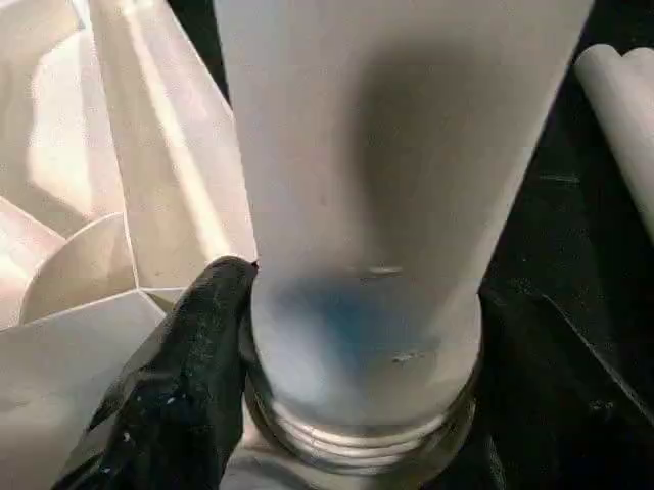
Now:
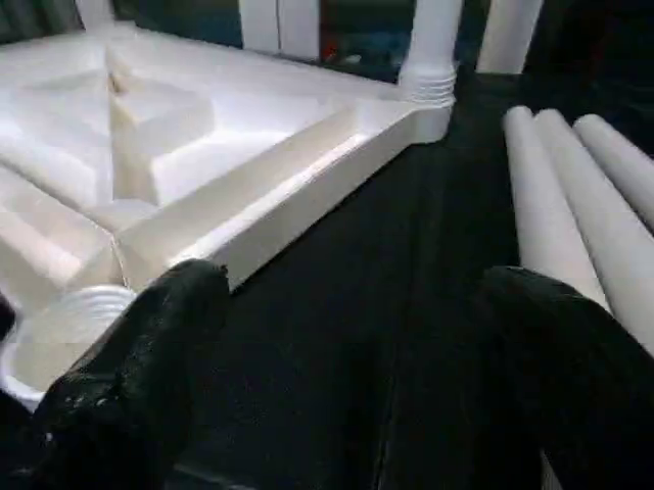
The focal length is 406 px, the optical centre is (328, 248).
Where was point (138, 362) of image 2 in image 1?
on the gripper
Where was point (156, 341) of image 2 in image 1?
on the gripper
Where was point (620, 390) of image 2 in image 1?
on the gripper
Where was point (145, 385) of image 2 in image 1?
on the gripper
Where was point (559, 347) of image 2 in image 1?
on the gripper
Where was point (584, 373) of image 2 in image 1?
on the gripper
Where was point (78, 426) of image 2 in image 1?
on the gripper
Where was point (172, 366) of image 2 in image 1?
on the gripper
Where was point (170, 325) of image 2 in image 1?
on the gripper
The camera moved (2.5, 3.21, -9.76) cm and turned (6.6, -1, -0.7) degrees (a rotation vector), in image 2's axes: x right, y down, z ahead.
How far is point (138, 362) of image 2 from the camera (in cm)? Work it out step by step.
In image 1: it moves with the camera, so can't triangulate
Depth by eye ~ 6.0 cm
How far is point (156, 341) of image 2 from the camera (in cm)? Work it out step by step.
In image 1: it moves with the camera, so can't triangulate
Depth by eye ~ 6.6 cm
